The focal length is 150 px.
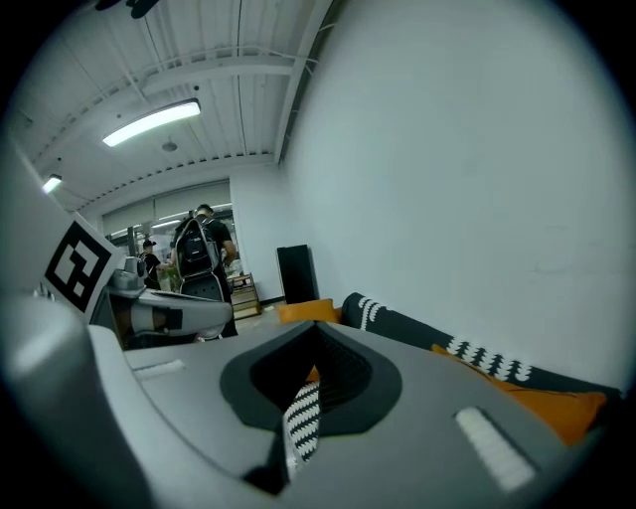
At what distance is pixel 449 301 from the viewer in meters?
0.423

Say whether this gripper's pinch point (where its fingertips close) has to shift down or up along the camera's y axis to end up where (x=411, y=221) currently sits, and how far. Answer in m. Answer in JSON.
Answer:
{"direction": "up", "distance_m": 0.163}

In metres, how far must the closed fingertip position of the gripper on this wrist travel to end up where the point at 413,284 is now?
0.639

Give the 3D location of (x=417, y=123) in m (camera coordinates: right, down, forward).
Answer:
(0.357, -0.447, 0.387)

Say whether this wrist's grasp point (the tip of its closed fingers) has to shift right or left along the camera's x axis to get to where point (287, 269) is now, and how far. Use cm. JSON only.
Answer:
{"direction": "left", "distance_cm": 38.0}

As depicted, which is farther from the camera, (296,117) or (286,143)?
(286,143)

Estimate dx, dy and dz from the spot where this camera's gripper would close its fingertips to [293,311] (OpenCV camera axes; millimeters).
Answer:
(-145, 340, 788)

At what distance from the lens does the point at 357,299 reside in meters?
0.950

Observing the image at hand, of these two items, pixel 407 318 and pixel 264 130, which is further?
pixel 264 130

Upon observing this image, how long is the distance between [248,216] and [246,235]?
34.6 centimetres

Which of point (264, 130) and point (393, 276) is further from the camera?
point (264, 130)

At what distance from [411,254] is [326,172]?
92.1cm

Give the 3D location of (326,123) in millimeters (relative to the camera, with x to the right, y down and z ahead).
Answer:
(66, -968, 973)

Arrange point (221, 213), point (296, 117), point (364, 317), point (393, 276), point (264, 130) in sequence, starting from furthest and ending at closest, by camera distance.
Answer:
point (221, 213) → point (264, 130) → point (296, 117) → point (364, 317) → point (393, 276)

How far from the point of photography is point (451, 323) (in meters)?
0.412

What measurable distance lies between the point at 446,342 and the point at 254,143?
3.212m

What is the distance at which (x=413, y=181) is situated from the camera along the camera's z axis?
1.603ft

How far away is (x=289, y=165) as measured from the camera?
219.2 cm

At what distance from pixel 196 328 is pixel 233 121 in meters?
2.565

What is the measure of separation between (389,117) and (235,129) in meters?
2.306

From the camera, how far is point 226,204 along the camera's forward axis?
2631mm

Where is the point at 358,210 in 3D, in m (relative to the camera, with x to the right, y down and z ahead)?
(0.241, -0.230, 0.872)

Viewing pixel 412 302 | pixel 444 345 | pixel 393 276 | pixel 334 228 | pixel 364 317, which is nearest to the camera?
pixel 444 345

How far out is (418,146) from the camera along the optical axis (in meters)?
0.421

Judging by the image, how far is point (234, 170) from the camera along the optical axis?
2.406 meters

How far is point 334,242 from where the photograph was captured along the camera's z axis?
1.254 metres

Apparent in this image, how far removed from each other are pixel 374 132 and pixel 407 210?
0.413m
